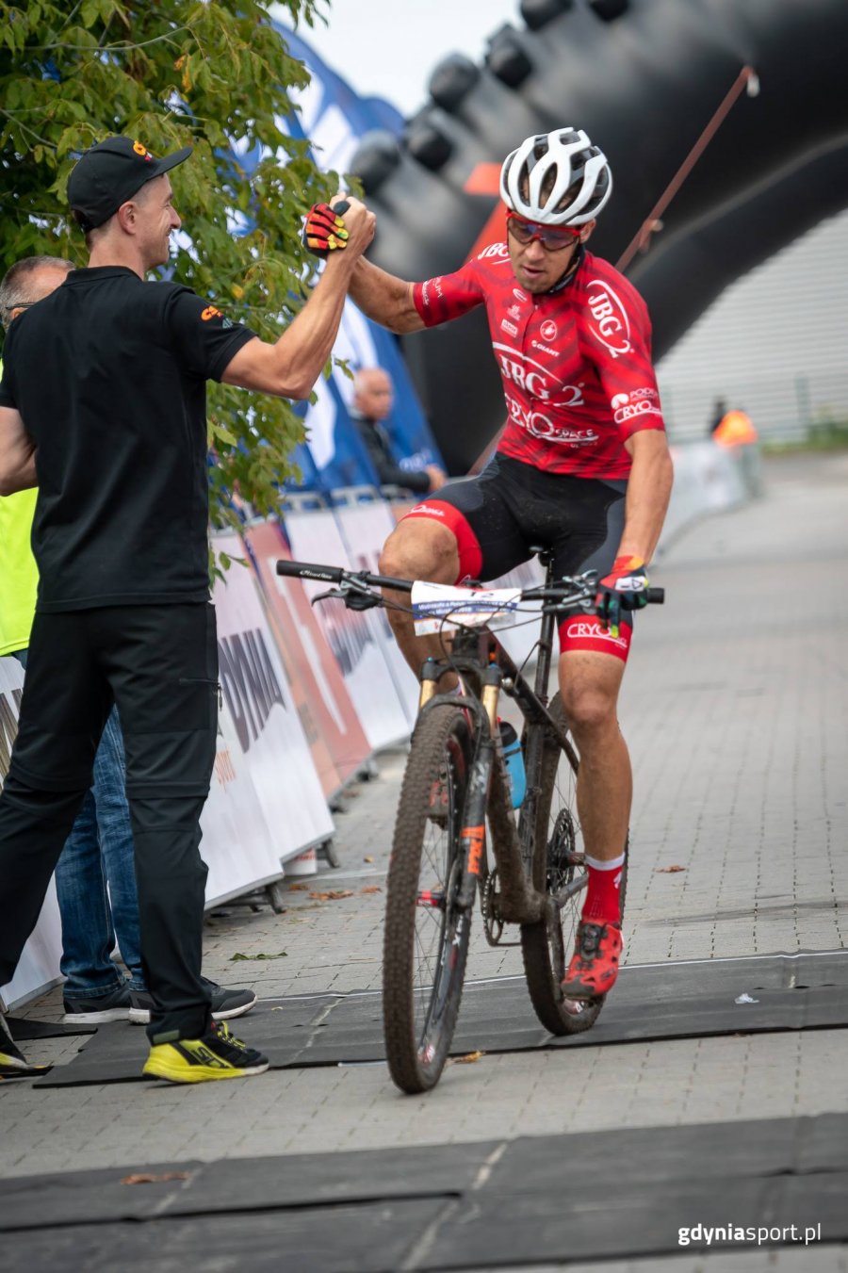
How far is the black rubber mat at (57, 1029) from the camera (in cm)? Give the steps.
Endpoints: (6, 1023), (96, 1032)
True size ≈ 27.3 cm
Apparent size = sqrt((96 - 6)^2 + (1032 - 1023)^2) = 90 px
Focal length ≈ 3600 px
Depth = focal length * true size / apparent size = 3600 * 27.3 / 90 = 1092.0 cm
